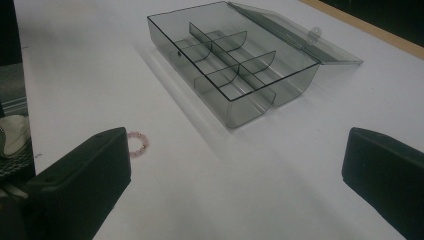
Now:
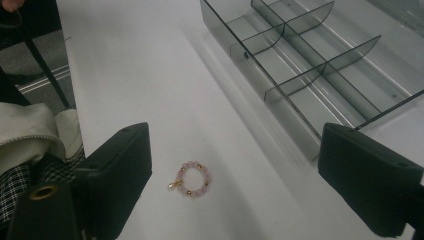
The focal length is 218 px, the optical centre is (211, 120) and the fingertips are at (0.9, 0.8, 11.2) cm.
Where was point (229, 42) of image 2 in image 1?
[169, 50]
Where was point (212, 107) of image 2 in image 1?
[154, 97]
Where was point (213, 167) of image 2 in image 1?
[151, 135]
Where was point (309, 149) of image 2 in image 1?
[226, 116]
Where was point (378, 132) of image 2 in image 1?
[278, 111]
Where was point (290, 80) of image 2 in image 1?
[214, 72]
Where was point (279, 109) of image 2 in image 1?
[208, 97]
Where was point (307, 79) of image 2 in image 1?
[228, 77]
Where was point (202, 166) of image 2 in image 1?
[141, 134]
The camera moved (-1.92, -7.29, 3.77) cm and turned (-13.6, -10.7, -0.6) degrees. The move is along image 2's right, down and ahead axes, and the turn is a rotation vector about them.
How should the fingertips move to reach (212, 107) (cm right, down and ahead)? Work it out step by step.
Same point in image 1: (154, 97)
Lens distortion: small
Without the rotation = (154, 97) rotated by (13.6, 10.7, 0.6) degrees = (195, 43)
Shift in y = 43 - 107 = -64 px
Pixels from centre = 43 - 120 = -77 px
Depth = (focal length * move down - pixels from centre * move ahead) / shift = (218 * (-7.29) - (-77) * 3.77) / (-64) = (-1589.22 - (-290.29)) / (-64) = -1298.93 / (-64) = 20.3 cm
Right of the camera = (x - centre x) * depth / focal length = (212 - 211) * 20.3 / 218 = 0.1 cm
Down from the camera = (y - centre y) * depth / focal length = (107 - 120) * 20.3 / 218 = -1.2 cm
From the fingertips = (right, down, depth) - fingertips = (0.1, -1.2, 20.3) - (0.9, 0.8, 11.2) = (-0.8, -2.0, 9.1) cm
If I closed now, would that point be between the fingertips? no
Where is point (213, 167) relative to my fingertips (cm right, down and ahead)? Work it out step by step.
Same point in image 1: (151, 135)
Lens distortion: small
Without the rotation = (151, 135) rotated by (13.6, 10.7, 0.6) degrees = (193, 83)
Shift in y = 83 - 167 = -84 px
Pixels from centre = 83 - 120 = -37 px
Depth = (focal length * move down - pixels from centre * move ahead) / shift = (218 * (-7.29) - (-37) * 3.77) / (-84) = (-1589.22 - (-139.49)) / (-84) = -1449.73 / (-84) = 17.3 cm
Right of the camera = (x - centre x) * depth / focal length = (213 - 211) * 17.3 / 218 = 0.2 cm
Down from the camera = (y - centre y) * depth / focal length = (167 - 120) * 17.3 / 218 = 3.7 cm
From the fingertips = (right, down, depth) - fingertips = (0.2, 3.7, 17.3) - (0.9, 0.8, 11.2) = (-0.7, 2.9, 6.1) cm
If I closed now, would that point be between the fingertips? no
